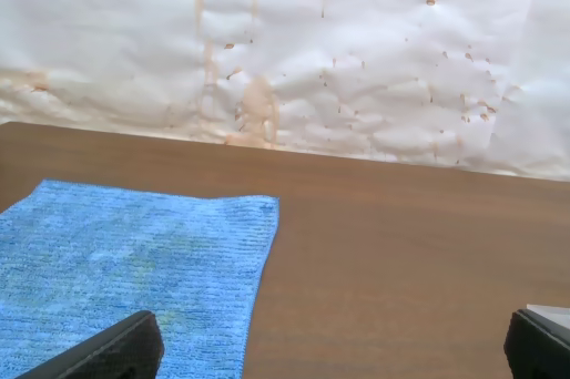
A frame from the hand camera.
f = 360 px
<question>In the left-right direction, how far is the blue cloth seen at (x=97, y=253) from the fingers, in centimeters?</question>
<answer>The arm's lateral step to align the jaws with the blue cloth seen at (x=97, y=253) is 23.5 centimetres left.</answer>
<question>Ignoring left-right and up-down, how far ahead of the fingers along the gripper's pointing direction is the blue cloth seen at (x=97, y=253), in centimeters?</question>
<answer>Moving straight along its axis, the tool tip reaches the level of the blue cloth seen at (x=97, y=253) after 20.2 centimetres.</answer>
